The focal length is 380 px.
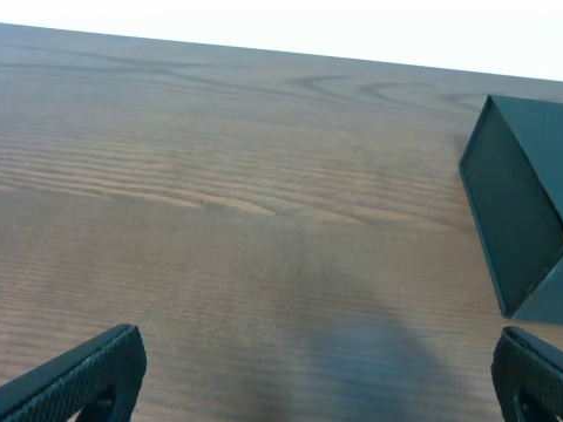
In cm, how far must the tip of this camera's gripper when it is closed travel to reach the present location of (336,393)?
14.8

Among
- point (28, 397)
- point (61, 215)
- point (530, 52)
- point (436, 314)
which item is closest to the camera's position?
point (28, 397)

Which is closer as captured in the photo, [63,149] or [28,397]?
[28,397]

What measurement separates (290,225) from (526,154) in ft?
0.60

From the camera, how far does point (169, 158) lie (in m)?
0.38

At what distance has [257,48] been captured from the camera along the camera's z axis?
0.60 meters

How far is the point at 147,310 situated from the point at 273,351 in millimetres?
89

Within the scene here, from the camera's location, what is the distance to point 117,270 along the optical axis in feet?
0.93

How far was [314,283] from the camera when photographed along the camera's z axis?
0.28 m

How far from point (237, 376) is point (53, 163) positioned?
0.27 metres

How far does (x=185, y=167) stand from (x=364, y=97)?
0.814ft

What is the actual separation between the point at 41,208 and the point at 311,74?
0.36 m

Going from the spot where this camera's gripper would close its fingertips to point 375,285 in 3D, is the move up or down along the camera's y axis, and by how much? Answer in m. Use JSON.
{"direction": "down", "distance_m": 0.021}

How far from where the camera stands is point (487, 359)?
0.23 meters

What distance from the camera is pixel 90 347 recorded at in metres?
0.08

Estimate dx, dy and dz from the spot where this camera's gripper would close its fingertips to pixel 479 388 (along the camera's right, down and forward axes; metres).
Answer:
(0.113, 0.075, 0.127)

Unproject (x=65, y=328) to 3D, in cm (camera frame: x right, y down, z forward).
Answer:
(-13.5, 7.4, 25.0)

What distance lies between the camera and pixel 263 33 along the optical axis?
0.59m

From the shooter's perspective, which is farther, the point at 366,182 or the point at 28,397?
the point at 366,182

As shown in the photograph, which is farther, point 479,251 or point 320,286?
point 479,251

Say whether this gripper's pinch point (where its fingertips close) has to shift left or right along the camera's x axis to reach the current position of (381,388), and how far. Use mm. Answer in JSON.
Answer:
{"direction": "right", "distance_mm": 52}

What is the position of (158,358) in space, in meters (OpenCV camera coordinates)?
(-0.074, 0.089, 0.237)

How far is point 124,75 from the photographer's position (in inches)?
19.57

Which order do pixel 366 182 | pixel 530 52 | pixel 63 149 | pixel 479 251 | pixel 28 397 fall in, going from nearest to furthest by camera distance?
pixel 28 397 < pixel 479 251 < pixel 366 182 < pixel 63 149 < pixel 530 52

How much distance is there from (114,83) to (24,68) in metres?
0.12

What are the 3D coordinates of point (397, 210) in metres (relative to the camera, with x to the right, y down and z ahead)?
(0.103, -0.001, 0.331)

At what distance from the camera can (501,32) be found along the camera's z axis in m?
0.54
